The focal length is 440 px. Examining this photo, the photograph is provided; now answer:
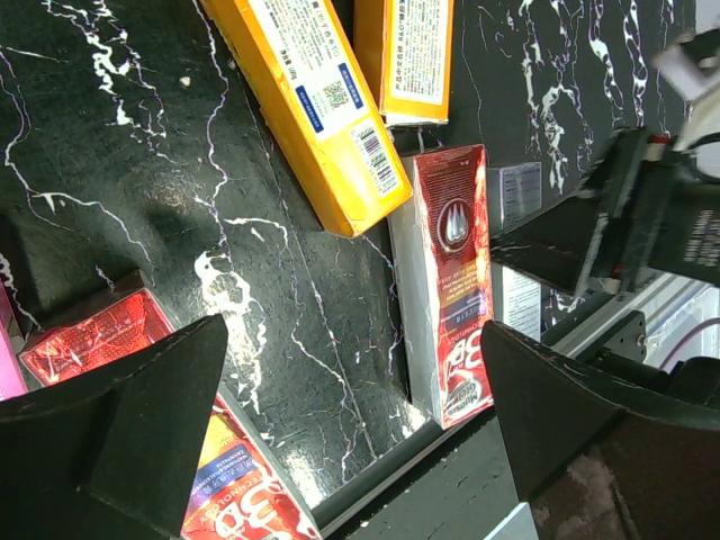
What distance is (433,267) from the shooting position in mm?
280

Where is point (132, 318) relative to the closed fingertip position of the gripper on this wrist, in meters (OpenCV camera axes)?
(-0.100, 0.001, 0.043)

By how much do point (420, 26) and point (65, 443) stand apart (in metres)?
0.254

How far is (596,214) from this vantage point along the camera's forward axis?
0.251 metres

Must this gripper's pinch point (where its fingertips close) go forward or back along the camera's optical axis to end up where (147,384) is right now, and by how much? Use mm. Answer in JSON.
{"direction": "back", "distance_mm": 56}

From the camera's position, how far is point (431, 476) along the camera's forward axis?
37.3 cm

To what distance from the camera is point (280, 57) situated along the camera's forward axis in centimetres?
20.8

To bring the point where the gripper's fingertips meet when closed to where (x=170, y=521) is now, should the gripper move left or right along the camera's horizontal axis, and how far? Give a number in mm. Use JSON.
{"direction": "left", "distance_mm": 45}

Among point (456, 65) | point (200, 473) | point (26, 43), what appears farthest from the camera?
point (456, 65)

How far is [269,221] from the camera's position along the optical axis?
262mm

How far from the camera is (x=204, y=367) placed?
127 millimetres

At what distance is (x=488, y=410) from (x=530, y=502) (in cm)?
31.5

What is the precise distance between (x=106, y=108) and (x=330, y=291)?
160 mm

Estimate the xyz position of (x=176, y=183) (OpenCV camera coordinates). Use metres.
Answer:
(-0.098, -0.048, 0.232)

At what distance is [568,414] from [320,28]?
0.673 ft

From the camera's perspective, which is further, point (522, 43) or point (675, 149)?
point (522, 43)

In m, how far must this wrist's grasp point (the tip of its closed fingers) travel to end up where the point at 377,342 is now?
0.174

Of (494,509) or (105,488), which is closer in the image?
(105,488)

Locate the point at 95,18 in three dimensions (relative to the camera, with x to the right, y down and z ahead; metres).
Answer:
(-0.124, -0.119, 0.201)

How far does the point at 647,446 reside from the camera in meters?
0.066

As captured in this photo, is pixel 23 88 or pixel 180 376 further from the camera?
pixel 23 88

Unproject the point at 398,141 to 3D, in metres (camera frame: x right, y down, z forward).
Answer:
(0.025, -0.091, 0.299)

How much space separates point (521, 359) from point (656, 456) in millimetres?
52

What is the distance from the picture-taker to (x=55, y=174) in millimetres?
203

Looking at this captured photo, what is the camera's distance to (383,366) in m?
0.327

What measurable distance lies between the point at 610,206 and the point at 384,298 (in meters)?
0.153

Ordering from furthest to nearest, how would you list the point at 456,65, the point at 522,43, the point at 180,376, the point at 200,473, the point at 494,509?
1. the point at 494,509
2. the point at 522,43
3. the point at 456,65
4. the point at 200,473
5. the point at 180,376
